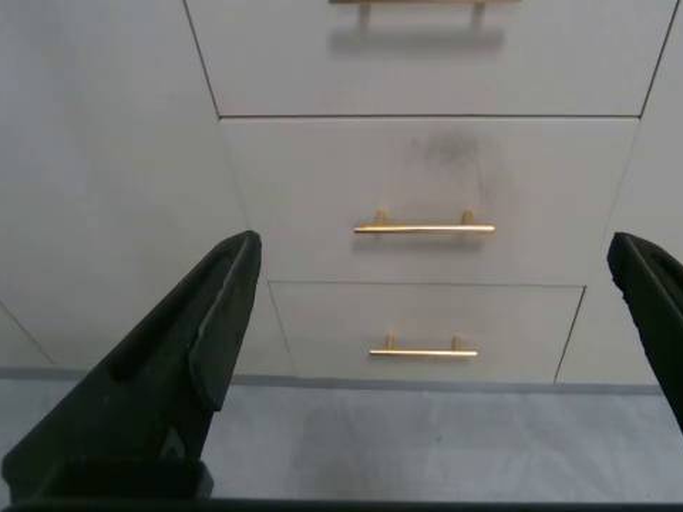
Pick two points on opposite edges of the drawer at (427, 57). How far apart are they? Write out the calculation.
Real span ≈ 40.2 cm
Edge pixels: (204, 57), (656, 57)
Span in the image = 656 − 204 = 452 px
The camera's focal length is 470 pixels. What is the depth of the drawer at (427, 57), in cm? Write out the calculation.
Distance = focal length × real span ÷ span in the image = 470 × 40.2 ÷ 452 = 41.8 cm
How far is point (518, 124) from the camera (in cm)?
45.6
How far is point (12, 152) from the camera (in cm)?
49.1
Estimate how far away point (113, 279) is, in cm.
62.5
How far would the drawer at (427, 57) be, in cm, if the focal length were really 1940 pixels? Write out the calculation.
Distance = focal length × real span ÷ span in the image = 1940 × 40.2 ÷ 452 = 172.5 cm
